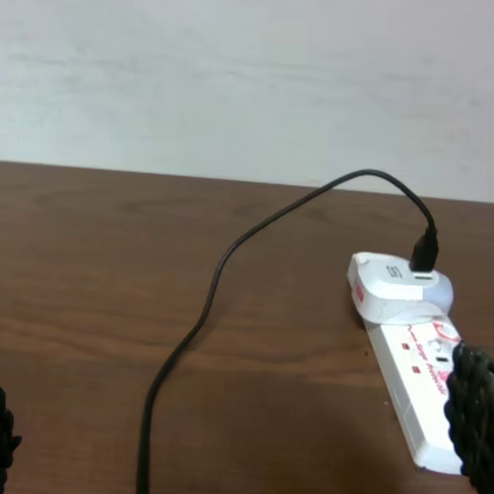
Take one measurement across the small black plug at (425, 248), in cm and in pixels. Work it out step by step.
Physical size ~ 3.3 cm
Edges: (419, 272), (431, 230)
Apparent size = sqrt((431 - 419)**2 + (272 - 230)**2) = 44 px
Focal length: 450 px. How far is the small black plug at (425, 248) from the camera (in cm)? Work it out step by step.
Distance = focal length * physical size / apparent size = 450 * 3.3 / 44 = 33.8 cm
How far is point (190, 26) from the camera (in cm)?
52.6
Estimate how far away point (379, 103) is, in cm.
55.7
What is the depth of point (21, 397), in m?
0.290
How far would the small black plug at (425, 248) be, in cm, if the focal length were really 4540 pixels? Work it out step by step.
Distance = focal length * physical size / apparent size = 4540 * 3.3 / 44 = 340.5 cm
